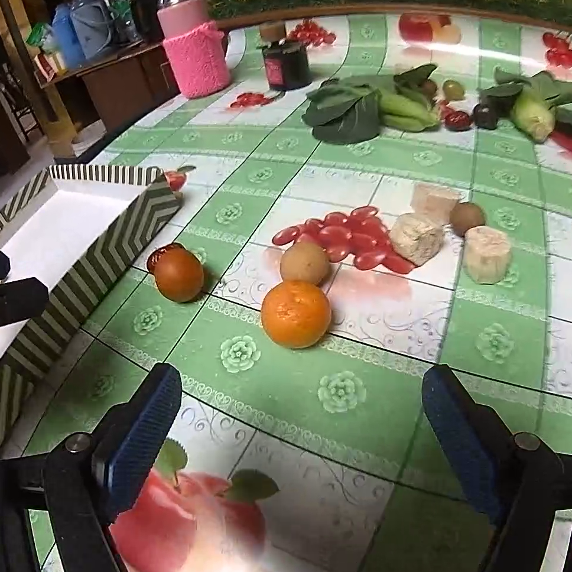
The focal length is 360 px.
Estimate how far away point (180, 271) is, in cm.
19.9
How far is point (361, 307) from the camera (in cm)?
19.3
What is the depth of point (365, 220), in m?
0.236
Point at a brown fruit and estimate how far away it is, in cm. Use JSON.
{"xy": [180, 275], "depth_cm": 19.9}
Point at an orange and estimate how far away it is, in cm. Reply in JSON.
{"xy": [295, 310], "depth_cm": 16.5}
